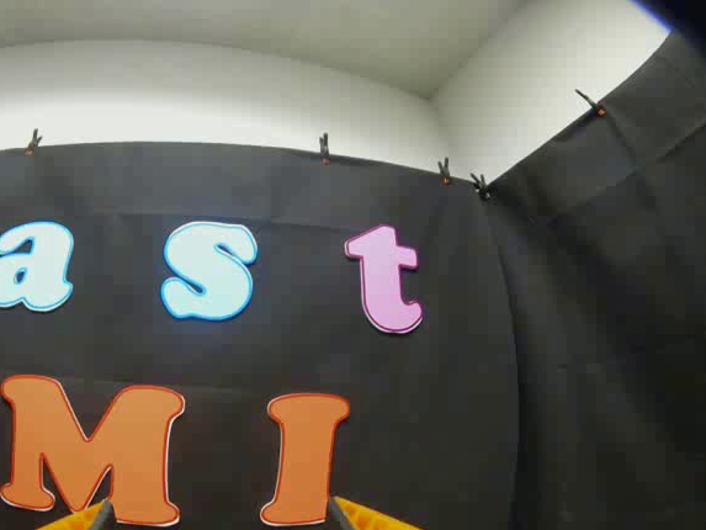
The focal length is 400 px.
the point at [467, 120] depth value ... 158.9 centimetres.
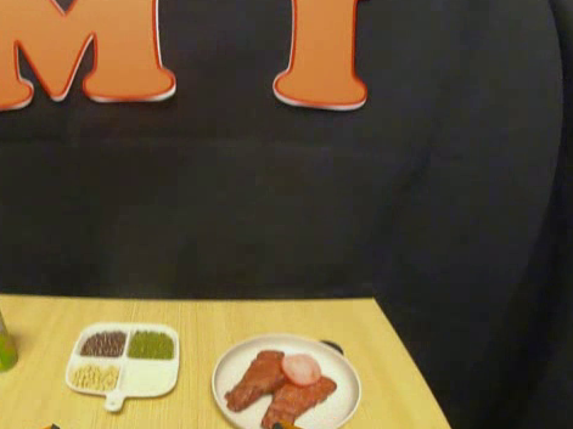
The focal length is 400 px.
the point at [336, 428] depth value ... 40.7 centimetres.
